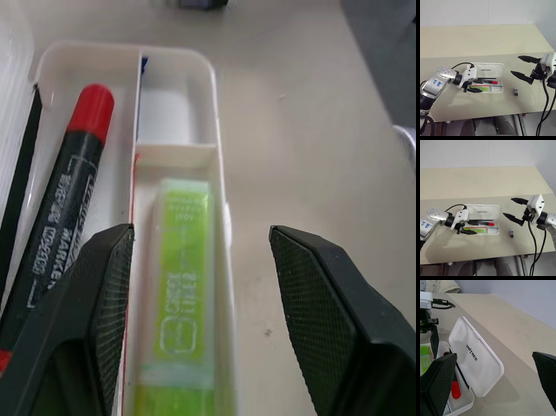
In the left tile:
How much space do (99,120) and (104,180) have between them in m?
0.026

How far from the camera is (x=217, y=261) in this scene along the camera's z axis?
0.133 m

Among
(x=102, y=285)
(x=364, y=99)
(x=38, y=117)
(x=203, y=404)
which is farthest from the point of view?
(x=364, y=99)

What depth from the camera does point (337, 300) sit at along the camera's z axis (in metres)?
0.066

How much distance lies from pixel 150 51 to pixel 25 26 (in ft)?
0.200

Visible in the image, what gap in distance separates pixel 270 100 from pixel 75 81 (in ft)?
0.347

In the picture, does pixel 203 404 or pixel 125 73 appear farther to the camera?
pixel 125 73

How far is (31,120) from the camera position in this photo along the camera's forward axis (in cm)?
14.5

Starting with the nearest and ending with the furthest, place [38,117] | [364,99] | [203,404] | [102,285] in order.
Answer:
1. [102,285]
2. [203,404]
3. [38,117]
4. [364,99]

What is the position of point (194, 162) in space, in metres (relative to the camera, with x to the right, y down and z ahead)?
(-0.006, -0.020, 0.153)

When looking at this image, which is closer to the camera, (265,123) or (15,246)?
(15,246)

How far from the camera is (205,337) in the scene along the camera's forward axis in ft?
0.364

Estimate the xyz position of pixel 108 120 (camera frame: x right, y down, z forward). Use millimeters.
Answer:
(-44, -39, 148)

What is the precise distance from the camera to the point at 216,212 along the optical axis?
0.140 m

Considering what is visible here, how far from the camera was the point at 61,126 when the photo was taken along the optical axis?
0.152 meters

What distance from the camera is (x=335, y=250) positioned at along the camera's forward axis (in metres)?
0.080

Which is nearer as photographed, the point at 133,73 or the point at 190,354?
the point at 190,354

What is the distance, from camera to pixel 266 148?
0.593ft

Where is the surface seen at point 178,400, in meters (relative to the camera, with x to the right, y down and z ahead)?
(-0.009, 0.059, 0.102)

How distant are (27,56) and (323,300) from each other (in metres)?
0.166

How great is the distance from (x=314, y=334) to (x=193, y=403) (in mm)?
51

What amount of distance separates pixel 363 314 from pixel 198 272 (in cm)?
6.6

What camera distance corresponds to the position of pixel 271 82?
0.201 m
